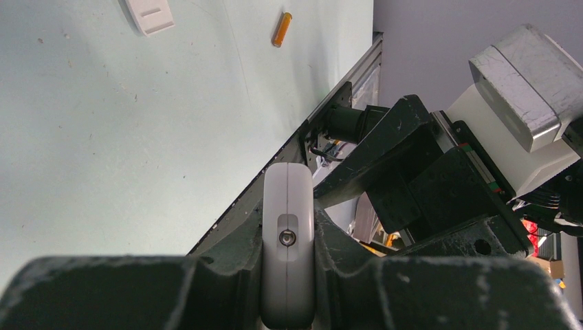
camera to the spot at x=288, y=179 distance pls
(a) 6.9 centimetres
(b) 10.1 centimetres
(b) 10.1 centimetres
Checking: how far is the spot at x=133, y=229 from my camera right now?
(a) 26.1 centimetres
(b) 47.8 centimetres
(a) 26.1 centimetres
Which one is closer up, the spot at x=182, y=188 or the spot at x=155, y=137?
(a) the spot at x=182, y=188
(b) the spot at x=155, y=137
(b) the spot at x=155, y=137
